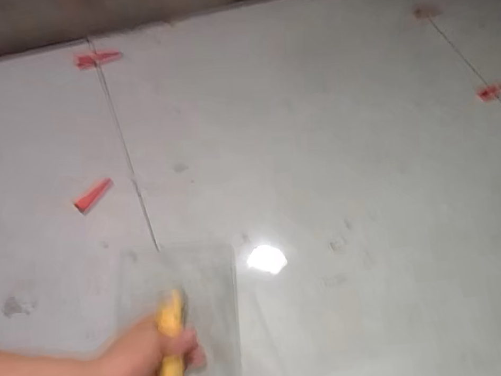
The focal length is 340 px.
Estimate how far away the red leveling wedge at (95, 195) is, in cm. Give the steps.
Endpoints: (76, 209), (112, 181)
Physical span ≈ 7.5 cm
Span in pixels = sqrt((112 - 76)^2 + (209 - 181)^2) = 46 px
Distance = focal length * physical span / span in pixels = 340 * 7.5 / 46 = 55.4 cm
